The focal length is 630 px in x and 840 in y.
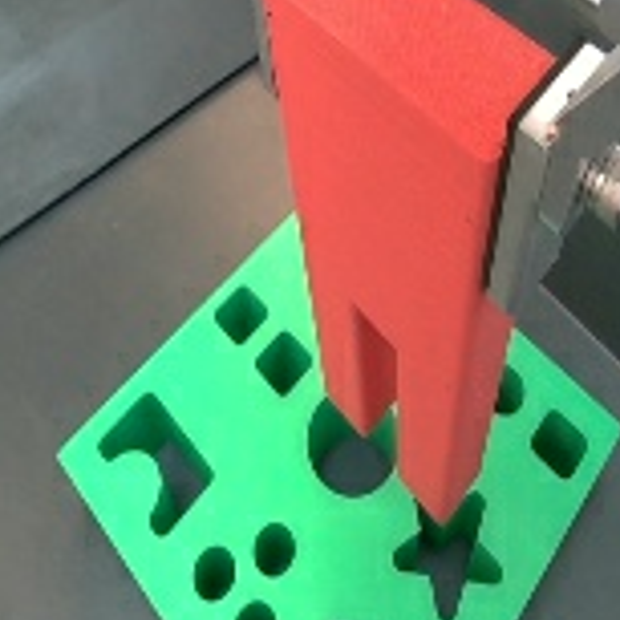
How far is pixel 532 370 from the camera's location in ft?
1.22

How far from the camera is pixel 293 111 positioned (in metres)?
0.15

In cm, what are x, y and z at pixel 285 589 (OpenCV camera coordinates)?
(-1.2, 10.6, 32.5)

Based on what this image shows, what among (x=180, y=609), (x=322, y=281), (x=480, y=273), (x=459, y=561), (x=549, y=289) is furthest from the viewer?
(x=549, y=289)

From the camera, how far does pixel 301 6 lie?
4.86 inches

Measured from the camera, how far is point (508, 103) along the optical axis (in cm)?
10.7

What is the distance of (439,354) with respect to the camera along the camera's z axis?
0.507ft

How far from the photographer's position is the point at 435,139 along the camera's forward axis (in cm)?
11.1

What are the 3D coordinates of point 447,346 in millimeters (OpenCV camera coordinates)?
(33, 6, 149)

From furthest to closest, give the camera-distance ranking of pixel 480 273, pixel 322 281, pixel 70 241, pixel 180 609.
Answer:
pixel 70 241
pixel 180 609
pixel 322 281
pixel 480 273

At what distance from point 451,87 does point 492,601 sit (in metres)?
0.26

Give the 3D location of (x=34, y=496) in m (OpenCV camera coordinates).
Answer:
(-0.171, 0.087, 0.411)

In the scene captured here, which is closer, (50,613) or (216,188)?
(50,613)

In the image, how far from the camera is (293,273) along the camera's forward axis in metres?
0.41

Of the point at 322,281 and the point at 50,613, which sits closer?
the point at 322,281

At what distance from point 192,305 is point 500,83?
0.38m

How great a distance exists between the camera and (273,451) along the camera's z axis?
0.36 meters

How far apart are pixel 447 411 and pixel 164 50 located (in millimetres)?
456

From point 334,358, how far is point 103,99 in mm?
383

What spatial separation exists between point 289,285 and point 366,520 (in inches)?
5.00

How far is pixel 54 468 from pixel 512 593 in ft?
0.94

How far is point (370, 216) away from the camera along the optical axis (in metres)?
0.14

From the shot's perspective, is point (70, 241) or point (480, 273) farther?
point (70, 241)
